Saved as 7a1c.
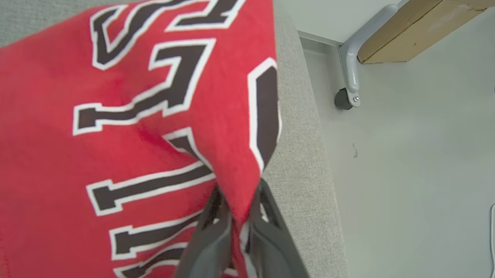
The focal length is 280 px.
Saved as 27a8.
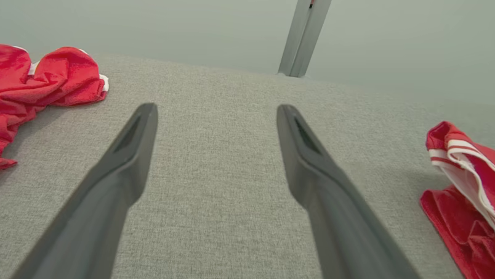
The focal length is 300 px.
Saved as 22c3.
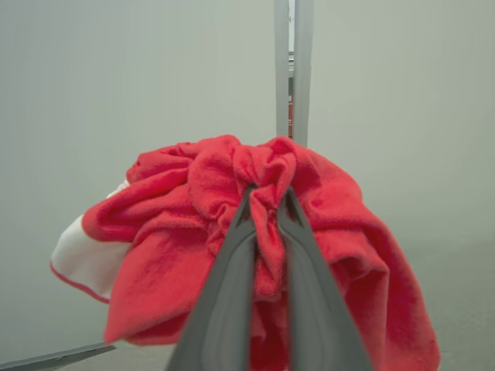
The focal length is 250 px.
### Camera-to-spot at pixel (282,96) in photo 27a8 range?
About 16.0 inches from the camera.

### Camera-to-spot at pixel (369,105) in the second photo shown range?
I'd estimate 17.4 inches.

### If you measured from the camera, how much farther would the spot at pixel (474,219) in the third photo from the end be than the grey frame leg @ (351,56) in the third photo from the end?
It's 6.0 inches deeper.

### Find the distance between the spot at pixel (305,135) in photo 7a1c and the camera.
Roughly 10.8 inches from the viewpoint.

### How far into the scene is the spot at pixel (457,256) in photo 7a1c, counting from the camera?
Maybe 37.1 inches.

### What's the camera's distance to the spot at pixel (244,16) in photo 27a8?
The spot at pixel (244,16) in photo 27a8 sits about 27.0 inches away.

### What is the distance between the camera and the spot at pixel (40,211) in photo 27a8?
8.0 inches.

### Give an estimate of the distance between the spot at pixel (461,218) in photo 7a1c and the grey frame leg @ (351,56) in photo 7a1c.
The distance is about 27.8 inches.

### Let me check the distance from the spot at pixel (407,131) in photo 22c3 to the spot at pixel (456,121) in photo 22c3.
approx 6.8 inches

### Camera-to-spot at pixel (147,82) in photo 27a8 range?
That's 14.3 inches.

